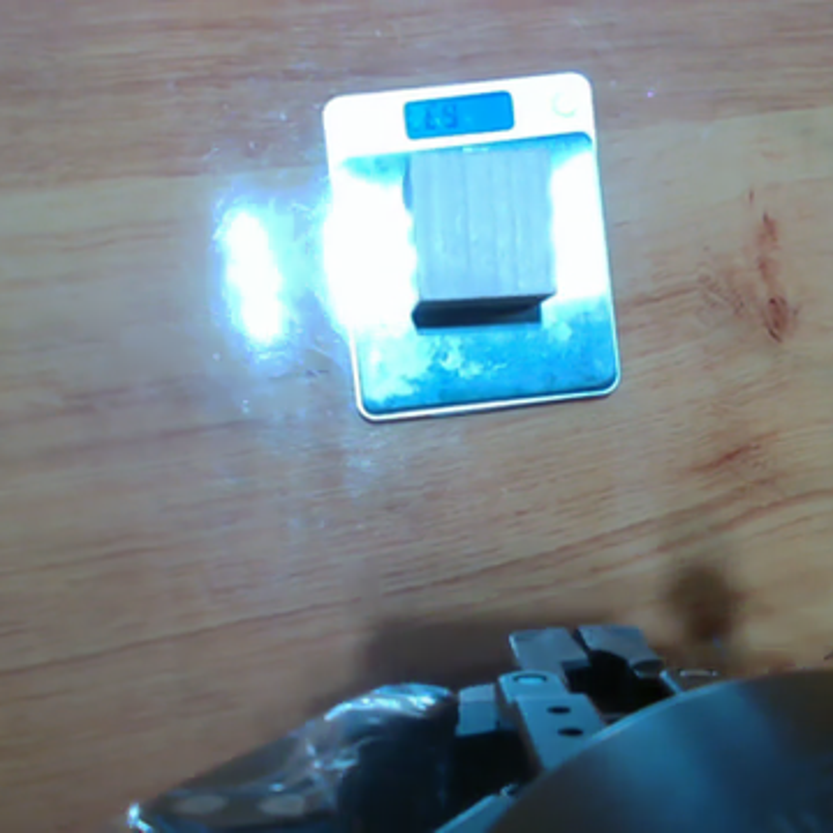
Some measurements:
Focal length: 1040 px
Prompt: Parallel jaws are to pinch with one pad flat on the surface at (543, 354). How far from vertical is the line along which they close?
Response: 3°

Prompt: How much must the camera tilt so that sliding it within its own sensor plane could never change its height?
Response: 3°

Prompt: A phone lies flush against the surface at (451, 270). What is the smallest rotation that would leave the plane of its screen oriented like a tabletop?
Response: 3°

